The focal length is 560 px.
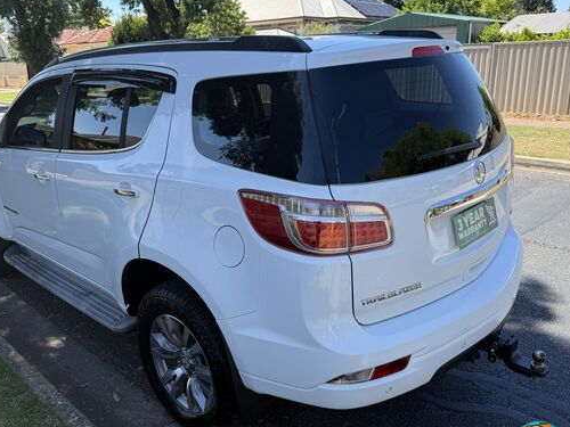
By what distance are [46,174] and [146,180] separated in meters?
1.24

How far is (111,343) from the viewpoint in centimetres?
393

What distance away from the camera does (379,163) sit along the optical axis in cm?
229

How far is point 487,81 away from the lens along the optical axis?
14.7 meters

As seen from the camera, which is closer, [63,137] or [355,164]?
[355,164]

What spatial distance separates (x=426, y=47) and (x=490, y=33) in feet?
88.6

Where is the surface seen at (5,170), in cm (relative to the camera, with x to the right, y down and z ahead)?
(-216, -33, 422)

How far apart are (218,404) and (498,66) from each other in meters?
14.0

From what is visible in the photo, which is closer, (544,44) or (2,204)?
(2,204)

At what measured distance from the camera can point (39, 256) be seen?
13.5 ft

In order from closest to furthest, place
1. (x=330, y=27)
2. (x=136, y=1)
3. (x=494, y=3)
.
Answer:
(x=136, y=1), (x=330, y=27), (x=494, y=3)

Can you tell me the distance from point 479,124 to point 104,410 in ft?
8.42

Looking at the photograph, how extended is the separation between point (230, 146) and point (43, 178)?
183 cm

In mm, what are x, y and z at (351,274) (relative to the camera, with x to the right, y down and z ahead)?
(258, 239, 2193)

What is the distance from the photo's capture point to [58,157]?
3524 mm

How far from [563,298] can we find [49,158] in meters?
3.92

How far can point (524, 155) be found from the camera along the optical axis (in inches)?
370

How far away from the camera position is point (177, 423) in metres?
3.06

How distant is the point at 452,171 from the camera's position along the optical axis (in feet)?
8.23

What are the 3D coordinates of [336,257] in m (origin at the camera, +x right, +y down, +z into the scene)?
(0.20, 0.17, 2.18)

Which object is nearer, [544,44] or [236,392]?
[236,392]

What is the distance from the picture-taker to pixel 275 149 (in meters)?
2.30

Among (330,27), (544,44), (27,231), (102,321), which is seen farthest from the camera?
(330,27)
